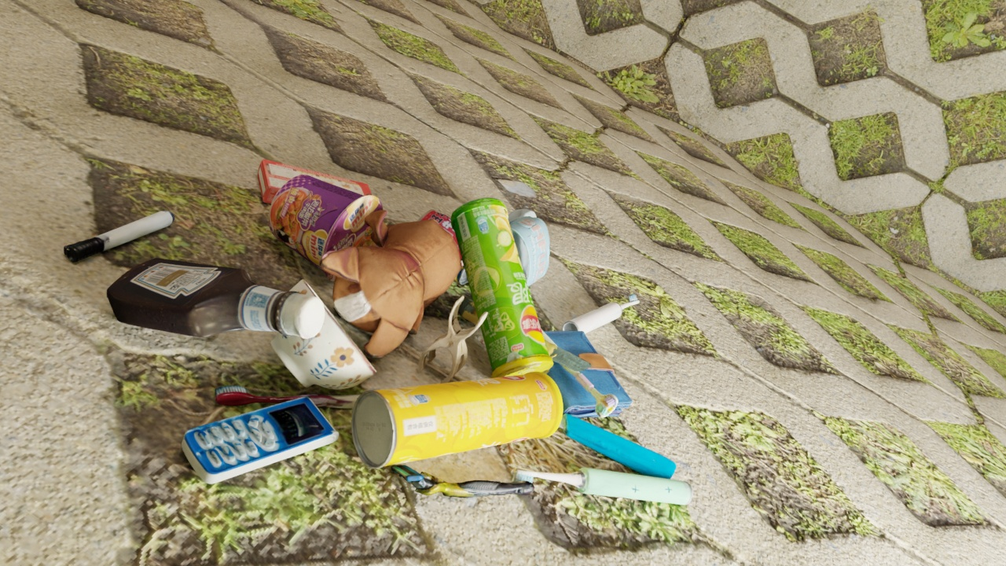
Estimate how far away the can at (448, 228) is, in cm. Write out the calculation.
Edge pixels: (428, 211), (467, 284)
Actual size across the view ≈ 11.2 cm
Apparent size = √((467 − 428)² + (284 − 211)²) = 83 px
Focal length ≈ 720 px
Distance = focal length × actual size / apparent size = 720 × 11.2 / 83 = 97.2 cm
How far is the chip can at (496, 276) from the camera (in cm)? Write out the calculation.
Edge pixels: (476, 199), (522, 374)
Actual size across the view ≈ 21.4 cm
Apparent size = √((522 − 476)² + (374 − 199)²) = 181 px
Distance = focal length × actual size / apparent size = 720 × 21.4 / 181 = 85.1 cm
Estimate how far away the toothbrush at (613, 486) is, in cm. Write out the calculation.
Edge pixels: (515, 471), (692, 494)
Actual size across the view ≈ 18.6 cm
Apparent size = √((692 − 515)² + (494 − 471)²) = 178 px
Distance = focal length × actual size / apparent size = 720 × 18.6 / 178 = 75.2 cm
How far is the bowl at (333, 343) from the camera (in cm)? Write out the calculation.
Edge pixels: (291, 287), (364, 381)
Actual size across the view ≈ 11.2 cm
Apparent size = √((364 − 291)² + (381 − 287)²) = 119 px
Distance = focal length × actual size / apparent size = 720 × 11.2 / 119 = 67.8 cm
